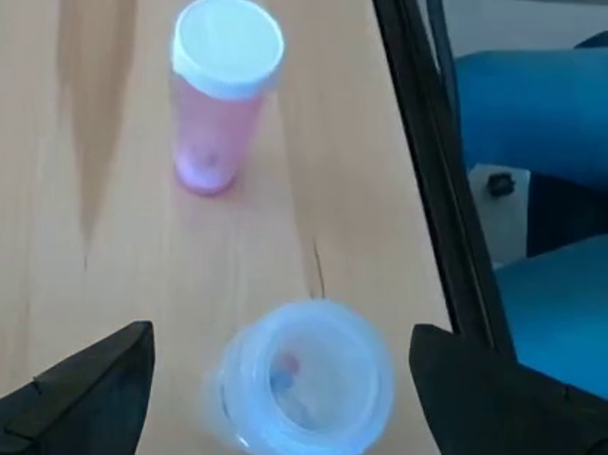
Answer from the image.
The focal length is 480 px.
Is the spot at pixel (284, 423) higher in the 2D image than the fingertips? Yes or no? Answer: No.
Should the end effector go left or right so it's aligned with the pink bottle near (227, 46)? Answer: Left.
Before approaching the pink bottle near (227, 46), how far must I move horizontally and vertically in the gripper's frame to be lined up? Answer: Left 1.5 centimeters, then up 6.6 centimeters.
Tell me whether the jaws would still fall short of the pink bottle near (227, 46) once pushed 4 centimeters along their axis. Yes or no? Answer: No.
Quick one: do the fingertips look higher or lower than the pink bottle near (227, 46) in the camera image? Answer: Lower.
